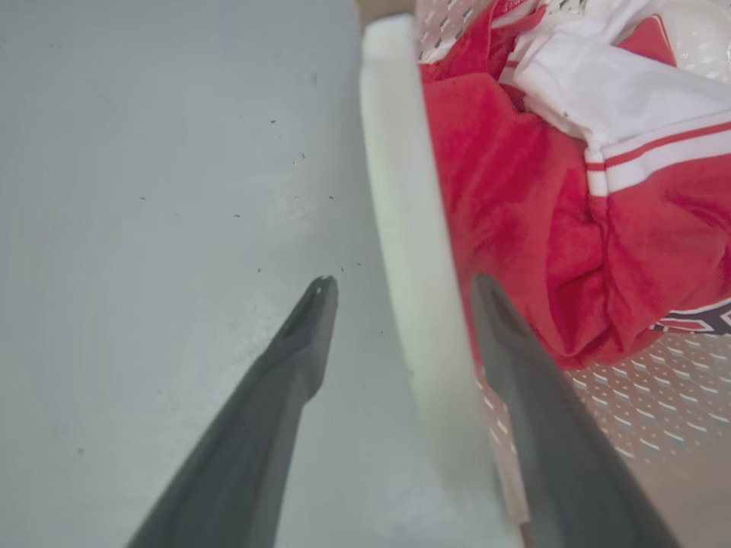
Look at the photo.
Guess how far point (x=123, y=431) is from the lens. Approximately 23.6 centimeters.
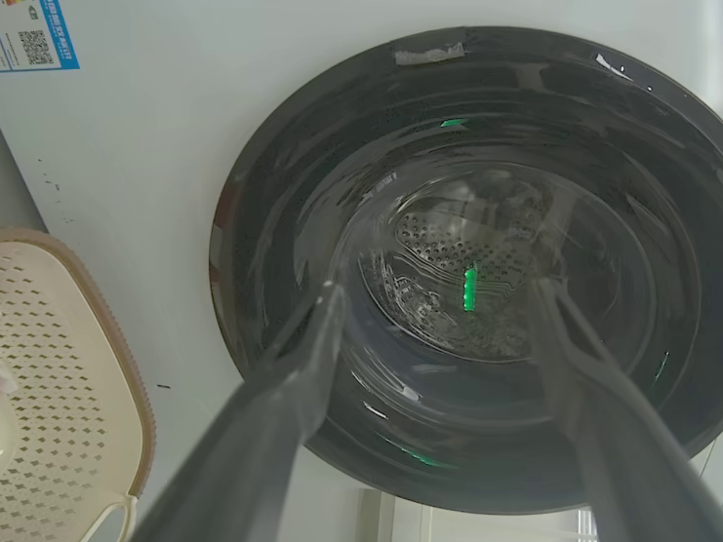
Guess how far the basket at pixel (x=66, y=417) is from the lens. Approximately 54.7 centimeters.
